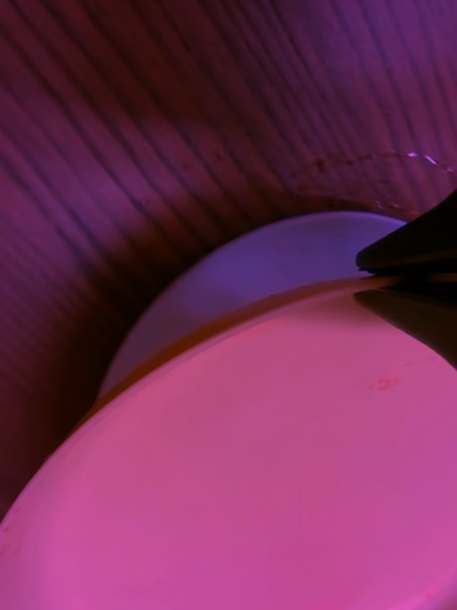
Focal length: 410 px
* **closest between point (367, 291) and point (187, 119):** point (367, 291)
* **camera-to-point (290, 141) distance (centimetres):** 15.5
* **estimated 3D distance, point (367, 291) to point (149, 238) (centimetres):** 9.3
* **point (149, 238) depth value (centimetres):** 15.3
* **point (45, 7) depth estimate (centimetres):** 12.1
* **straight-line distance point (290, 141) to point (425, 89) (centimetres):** 6.3
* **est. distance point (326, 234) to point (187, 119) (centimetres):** 6.7
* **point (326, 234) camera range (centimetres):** 15.7
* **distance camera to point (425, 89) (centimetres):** 16.3
